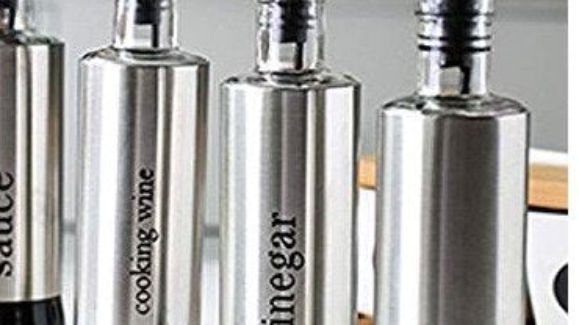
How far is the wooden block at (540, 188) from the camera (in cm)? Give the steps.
Opposite edges: (358, 174), (569, 185)
Physical size ≈ 10.1 cm
Size in pixels = √((569 - 358)² + (185 - 174)²) = 211 px
Focal length ≈ 3290 px
Distance = focal length × physical size / size in pixels = 3290 × 10.1 / 211 = 157.5 cm
